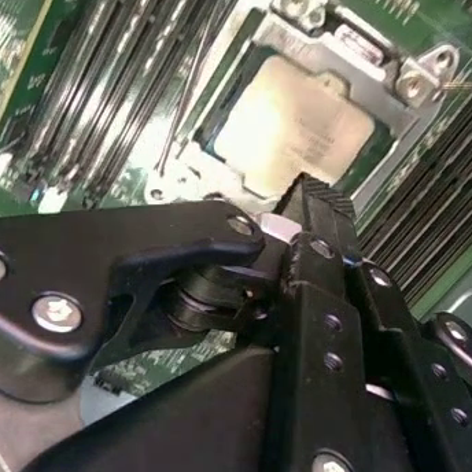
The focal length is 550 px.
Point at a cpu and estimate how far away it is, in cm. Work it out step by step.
Location: (294, 126)
Edges: (238, 100), (342, 176)
Span in the image = sqrt((342 - 238)^2 + (176 - 100)^2) = 129 px
Physical span ≈ 4.4 cm
Depth = focal length * physical span / span in the image = 550 * 4.4 / 129 = 18.8 cm
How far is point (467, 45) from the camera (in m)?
0.178
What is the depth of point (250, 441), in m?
0.073
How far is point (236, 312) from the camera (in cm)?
11.7
